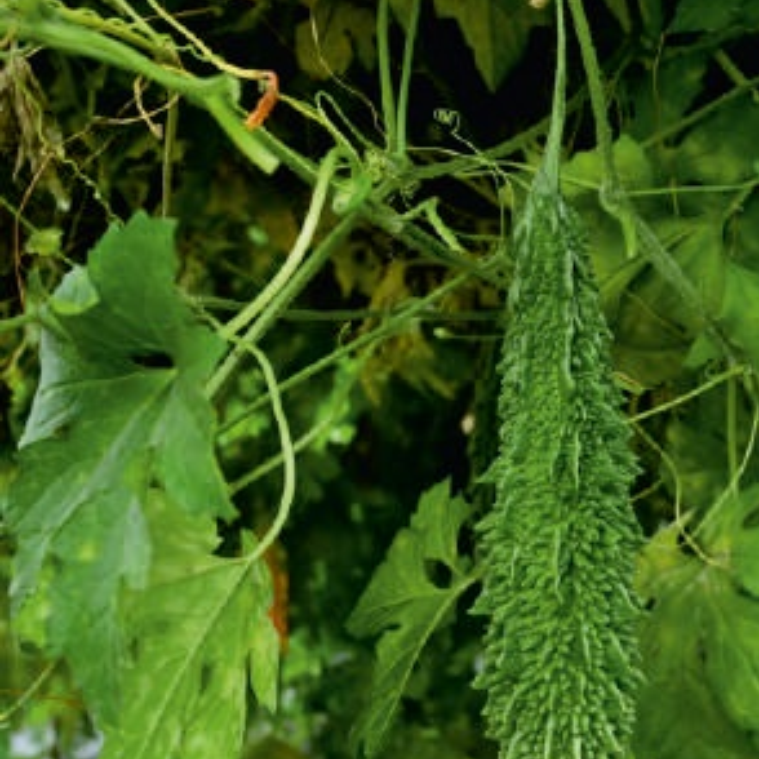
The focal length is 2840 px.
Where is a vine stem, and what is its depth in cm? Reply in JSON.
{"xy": [280, 280], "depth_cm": 94.6}
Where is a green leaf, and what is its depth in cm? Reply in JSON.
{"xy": [109, 447], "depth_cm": 88.0}
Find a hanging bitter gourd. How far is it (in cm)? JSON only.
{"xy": [561, 530], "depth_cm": 86.9}
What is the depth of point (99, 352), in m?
0.891
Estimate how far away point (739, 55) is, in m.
1.128
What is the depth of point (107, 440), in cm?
88.2
